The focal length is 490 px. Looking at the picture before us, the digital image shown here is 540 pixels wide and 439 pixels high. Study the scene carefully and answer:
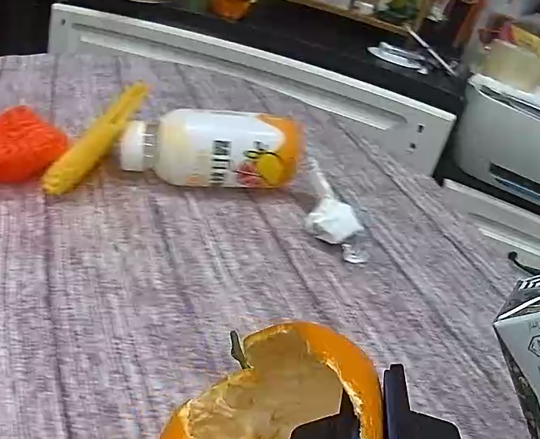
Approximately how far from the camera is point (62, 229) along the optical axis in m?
0.33

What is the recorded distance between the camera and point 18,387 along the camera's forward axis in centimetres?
22.0

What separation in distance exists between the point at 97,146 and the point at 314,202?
18.9 centimetres

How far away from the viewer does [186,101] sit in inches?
21.60

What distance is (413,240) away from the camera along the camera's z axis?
0.41 m

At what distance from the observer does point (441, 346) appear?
303mm

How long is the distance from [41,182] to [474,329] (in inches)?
13.48

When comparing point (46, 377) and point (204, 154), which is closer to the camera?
point (46, 377)

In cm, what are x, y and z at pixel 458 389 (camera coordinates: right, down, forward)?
(11.5, 10.6, 27.3)

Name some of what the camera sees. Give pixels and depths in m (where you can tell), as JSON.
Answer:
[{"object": "drink bottle", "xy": [212, 148], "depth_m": 0.367}, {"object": "purple tablecloth", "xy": [17, 321], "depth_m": 0.255}, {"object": "orange peel", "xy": [263, 408], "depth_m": 0.105}, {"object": "yellow wrapper", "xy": [97, 142], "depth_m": 0.343}, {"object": "orange net", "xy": [13, 142]}]

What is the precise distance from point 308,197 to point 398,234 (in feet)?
0.28

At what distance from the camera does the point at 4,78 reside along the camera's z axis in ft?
1.72

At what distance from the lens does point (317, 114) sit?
594mm

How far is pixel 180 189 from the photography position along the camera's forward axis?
1.300 ft

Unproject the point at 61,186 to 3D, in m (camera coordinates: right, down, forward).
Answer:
(-0.159, -0.027, 0.345)

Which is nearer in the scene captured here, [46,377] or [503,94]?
[46,377]

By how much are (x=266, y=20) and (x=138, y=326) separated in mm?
686

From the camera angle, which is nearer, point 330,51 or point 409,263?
point 409,263
